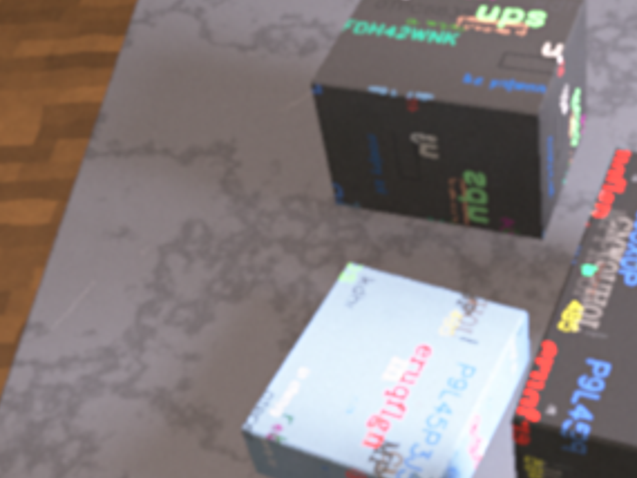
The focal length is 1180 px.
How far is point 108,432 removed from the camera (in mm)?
464

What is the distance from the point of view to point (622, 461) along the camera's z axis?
22.9 centimetres

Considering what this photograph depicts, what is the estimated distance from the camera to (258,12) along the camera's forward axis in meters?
0.647

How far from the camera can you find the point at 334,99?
1.589 ft

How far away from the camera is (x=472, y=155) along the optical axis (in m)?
0.476

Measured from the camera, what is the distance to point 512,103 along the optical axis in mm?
453

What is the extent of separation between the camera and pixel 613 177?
277 mm

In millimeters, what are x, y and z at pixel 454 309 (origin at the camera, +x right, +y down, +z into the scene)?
(51, 26, 440)

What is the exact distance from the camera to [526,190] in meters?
0.479

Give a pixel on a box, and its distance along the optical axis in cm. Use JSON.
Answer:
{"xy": [629, 447], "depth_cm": 22.5}
